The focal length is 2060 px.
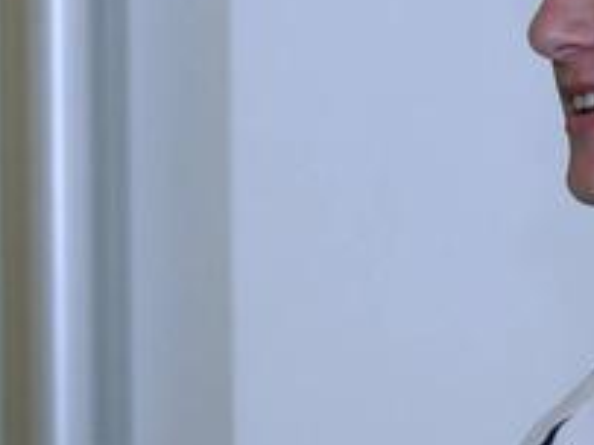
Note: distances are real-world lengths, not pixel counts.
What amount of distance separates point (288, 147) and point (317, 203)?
7 centimetres

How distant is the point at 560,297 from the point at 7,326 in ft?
2.24

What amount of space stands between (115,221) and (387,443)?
1.28 ft

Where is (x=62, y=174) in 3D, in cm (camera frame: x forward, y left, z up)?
(218, 25, 5)

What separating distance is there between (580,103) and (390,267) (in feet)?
2.49

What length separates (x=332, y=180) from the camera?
2.21 meters

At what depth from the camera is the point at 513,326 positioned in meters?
2.42

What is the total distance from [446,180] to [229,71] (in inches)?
13.2

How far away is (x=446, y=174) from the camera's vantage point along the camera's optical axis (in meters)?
2.32

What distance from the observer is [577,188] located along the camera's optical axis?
153cm

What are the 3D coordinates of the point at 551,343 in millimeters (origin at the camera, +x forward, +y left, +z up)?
(2470, -304, -145)

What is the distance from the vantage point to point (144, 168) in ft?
7.24

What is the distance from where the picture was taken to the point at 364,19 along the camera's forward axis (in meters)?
2.23

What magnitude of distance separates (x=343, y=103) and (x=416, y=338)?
0.28m

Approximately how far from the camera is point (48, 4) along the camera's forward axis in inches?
84.7

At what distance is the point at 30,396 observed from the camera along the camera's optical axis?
2.19m

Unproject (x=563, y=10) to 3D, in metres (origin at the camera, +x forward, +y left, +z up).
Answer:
(1.52, -0.20, 0.16)

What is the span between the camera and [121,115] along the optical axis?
2.21 metres
